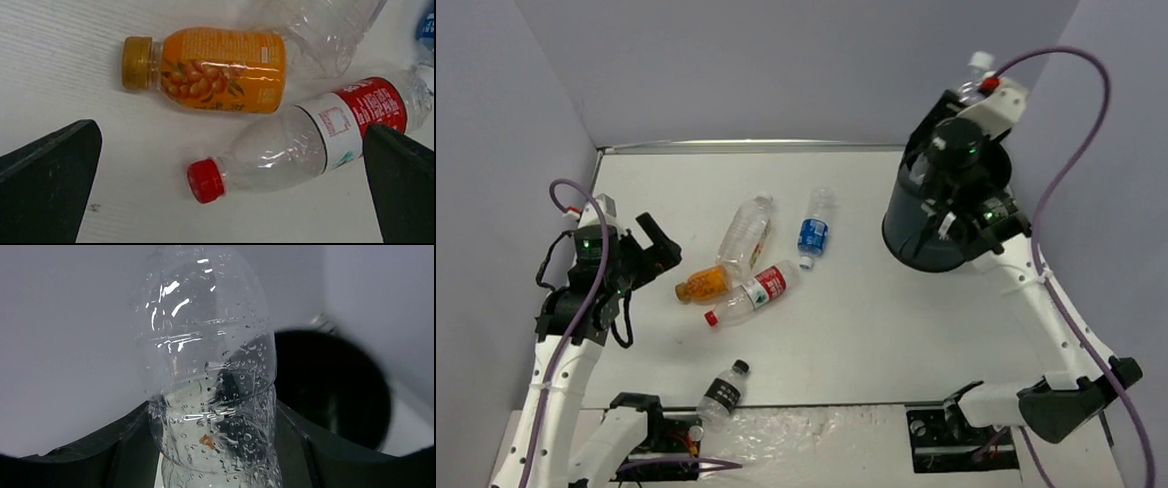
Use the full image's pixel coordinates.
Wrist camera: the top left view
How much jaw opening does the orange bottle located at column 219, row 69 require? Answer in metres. roughly 0.06 metres
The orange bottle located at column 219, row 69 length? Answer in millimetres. About 115 millimetres, I think.
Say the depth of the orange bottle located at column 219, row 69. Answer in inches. The orange bottle located at column 219, row 69 sits about 12 inches away.
